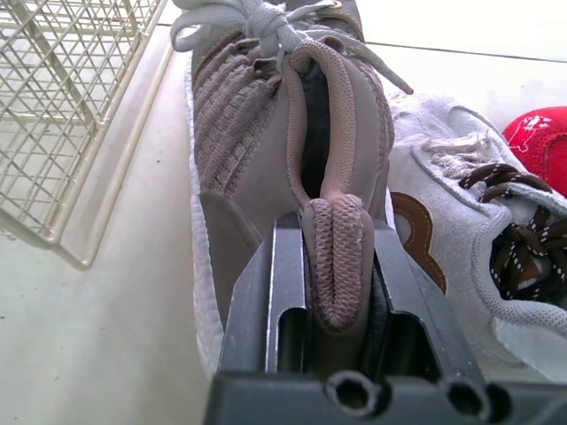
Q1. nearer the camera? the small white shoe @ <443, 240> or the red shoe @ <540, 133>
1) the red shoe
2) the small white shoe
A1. 2

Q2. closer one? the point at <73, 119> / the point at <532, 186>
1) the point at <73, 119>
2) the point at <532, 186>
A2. 2

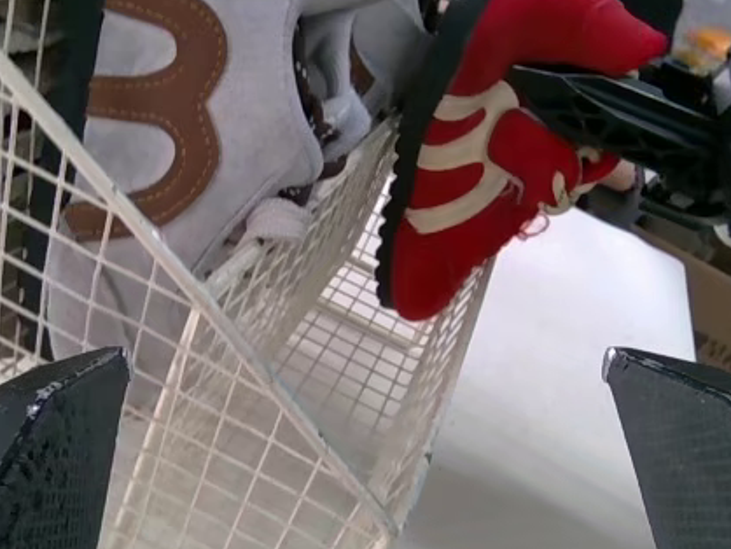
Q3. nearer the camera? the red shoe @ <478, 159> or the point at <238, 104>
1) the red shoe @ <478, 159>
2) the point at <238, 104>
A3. 2

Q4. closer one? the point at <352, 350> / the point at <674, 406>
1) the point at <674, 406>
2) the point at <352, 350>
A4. 1

